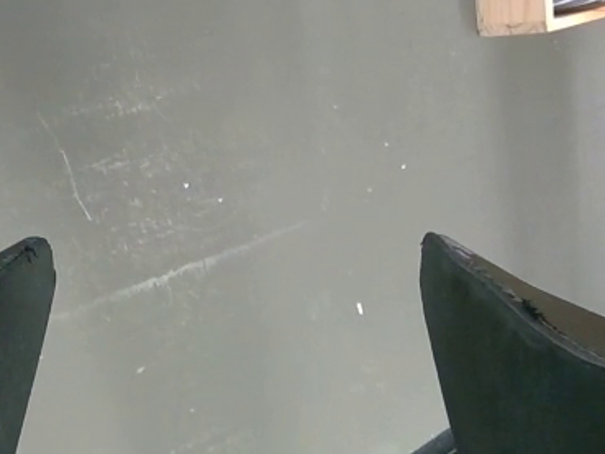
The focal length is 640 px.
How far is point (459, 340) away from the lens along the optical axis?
12.8cm

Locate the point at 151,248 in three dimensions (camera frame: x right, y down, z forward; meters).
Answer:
(-0.073, 0.010, 0.305)

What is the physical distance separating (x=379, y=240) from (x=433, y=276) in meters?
0.255

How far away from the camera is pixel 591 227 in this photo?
21.22 inches

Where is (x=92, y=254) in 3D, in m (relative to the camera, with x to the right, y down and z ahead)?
(-0.096, 0.013, 0.287)

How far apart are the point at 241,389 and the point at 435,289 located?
9.21 inches

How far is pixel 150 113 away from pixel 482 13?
236 mm

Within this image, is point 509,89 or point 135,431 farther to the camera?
point 509,89

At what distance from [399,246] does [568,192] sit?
0.588 feet

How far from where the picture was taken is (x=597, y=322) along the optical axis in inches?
3.97

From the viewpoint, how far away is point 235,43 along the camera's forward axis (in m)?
0.312

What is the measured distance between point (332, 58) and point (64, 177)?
16.1 cm

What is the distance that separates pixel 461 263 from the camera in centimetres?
12.9

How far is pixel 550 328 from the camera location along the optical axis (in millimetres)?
96

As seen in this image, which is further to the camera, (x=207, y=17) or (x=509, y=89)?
(x=509, y=89)

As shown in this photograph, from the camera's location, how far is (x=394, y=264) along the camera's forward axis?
1.343 ft

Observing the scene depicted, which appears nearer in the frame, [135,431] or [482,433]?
[482,433]

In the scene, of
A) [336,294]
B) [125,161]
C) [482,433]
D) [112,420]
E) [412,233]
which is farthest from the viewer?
[412,233]

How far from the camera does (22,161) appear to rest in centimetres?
26.0

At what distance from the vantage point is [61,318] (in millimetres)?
284

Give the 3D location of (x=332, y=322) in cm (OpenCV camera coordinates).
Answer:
(1.6, 5.5, 38.7)

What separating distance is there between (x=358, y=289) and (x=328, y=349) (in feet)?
0.130

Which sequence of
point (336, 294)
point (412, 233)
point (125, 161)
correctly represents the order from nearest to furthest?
point (125, 161), point (336, 294), point (412, 233)
